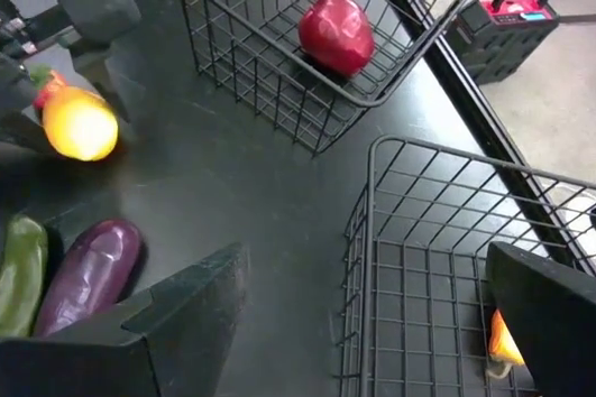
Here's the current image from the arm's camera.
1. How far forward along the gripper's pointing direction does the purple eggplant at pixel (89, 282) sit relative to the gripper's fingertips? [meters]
0.114 m
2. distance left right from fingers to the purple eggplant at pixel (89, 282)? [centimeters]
left 18.2 cm
